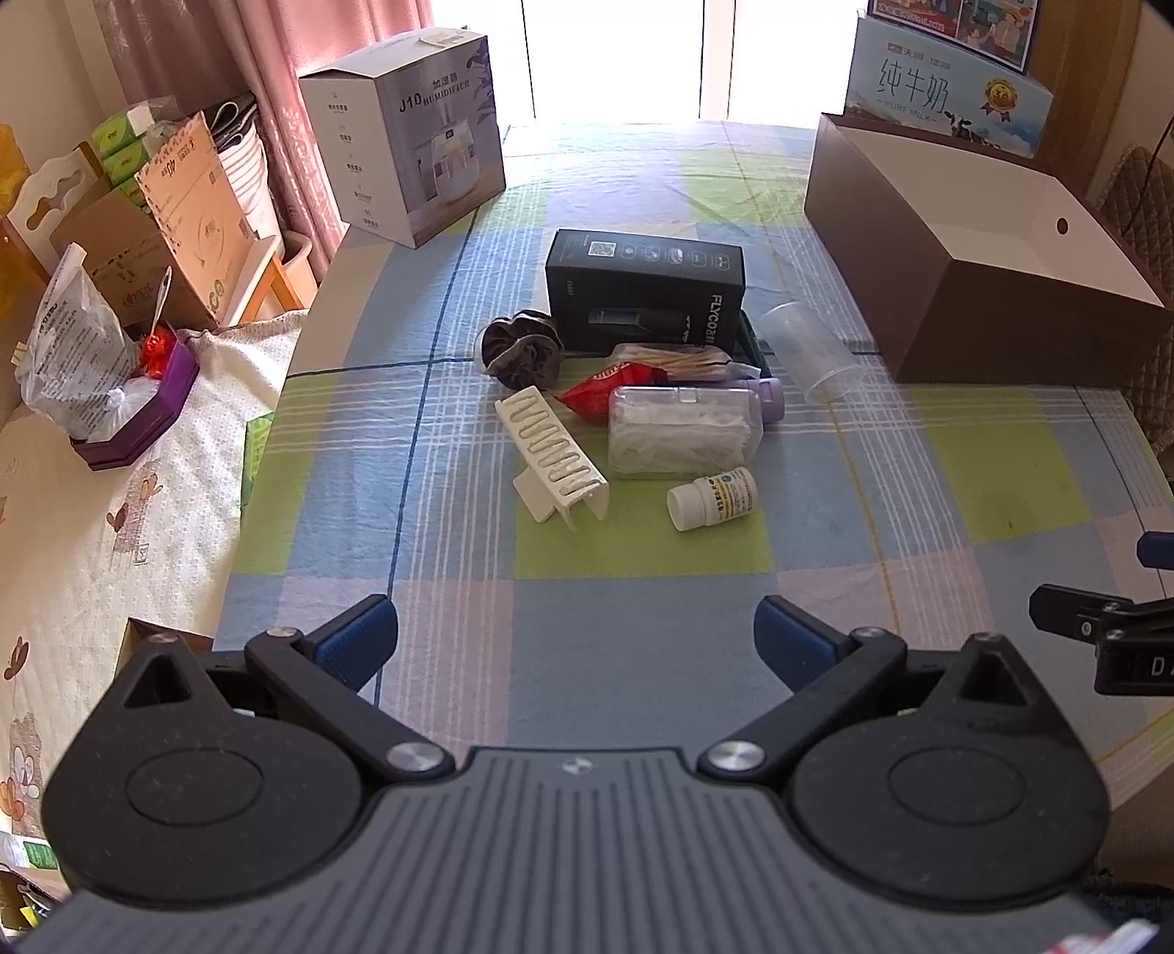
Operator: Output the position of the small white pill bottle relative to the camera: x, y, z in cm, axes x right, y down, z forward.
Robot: 7.8, 1.7, 29.2
